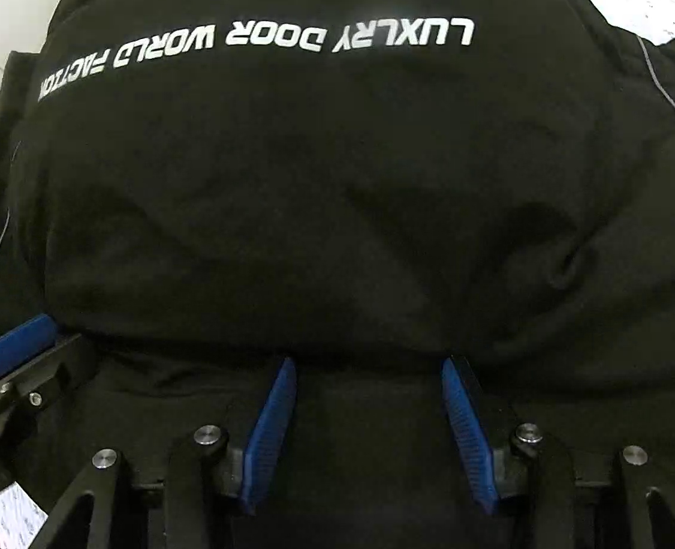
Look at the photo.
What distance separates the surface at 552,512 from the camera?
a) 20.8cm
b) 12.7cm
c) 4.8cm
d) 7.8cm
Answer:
c)
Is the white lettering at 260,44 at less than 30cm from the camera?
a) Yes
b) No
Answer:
a)
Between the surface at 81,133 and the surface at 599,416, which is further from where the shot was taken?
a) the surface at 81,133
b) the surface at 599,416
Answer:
a)
